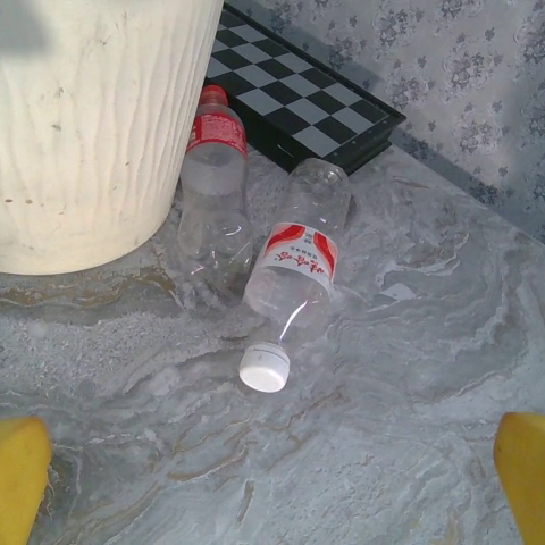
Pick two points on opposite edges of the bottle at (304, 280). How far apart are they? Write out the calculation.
Real size: about 5.8 cm
Edge pixels: (255, 262), (331, 290)
Size in the image = sqrt((331 - 255)^2 + (290 - 262)^2) = 81 px
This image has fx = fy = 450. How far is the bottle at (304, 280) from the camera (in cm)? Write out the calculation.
Depth = focal length * real size / size in the image = 450 * 5.8 / 81 = 32.2 cm
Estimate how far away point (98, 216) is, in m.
0.300
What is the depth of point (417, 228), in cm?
49.0
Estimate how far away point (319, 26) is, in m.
0.660
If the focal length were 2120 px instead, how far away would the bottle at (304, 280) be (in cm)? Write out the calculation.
Depth = focal length * real size / size in the image = 2120 * 5.8 / 81 = 151.8 cm
